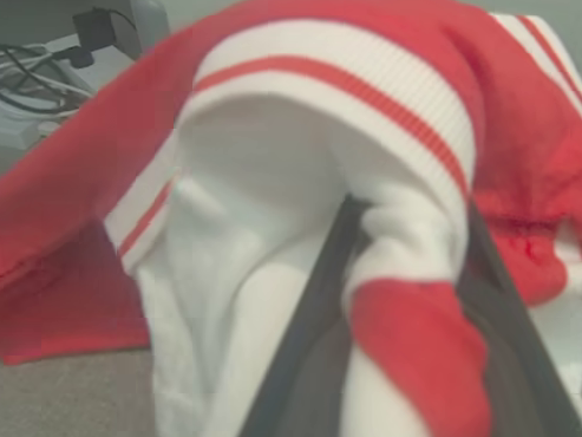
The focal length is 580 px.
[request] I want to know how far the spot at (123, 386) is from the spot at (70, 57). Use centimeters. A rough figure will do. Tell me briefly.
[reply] The spot at (70, 57) lies at a distance from the spot at (123, 386) of about 102 centimeters.
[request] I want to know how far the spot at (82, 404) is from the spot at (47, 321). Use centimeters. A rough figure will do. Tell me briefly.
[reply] The spot at (47, 321) lies at a distance from the spot at (82, 404) of about 3 centimeters.
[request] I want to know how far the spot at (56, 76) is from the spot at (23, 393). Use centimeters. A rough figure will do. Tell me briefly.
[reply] The spot at (23, 393) lies at a distance from the spot at (56, 76) of about 98 centimeters.
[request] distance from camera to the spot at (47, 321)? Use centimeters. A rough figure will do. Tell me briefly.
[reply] Relative to the camera, the spot at (47, 321) sits at a depth of 23 centimeters.
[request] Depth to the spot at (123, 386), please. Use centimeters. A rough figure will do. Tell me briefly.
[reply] The z-distance from the camera to the spot at (123, 386) is 21 centimeters.
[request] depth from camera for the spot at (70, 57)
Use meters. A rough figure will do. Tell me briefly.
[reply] The spot at (70, 57) has a depth from the camera of 1.11 meters.
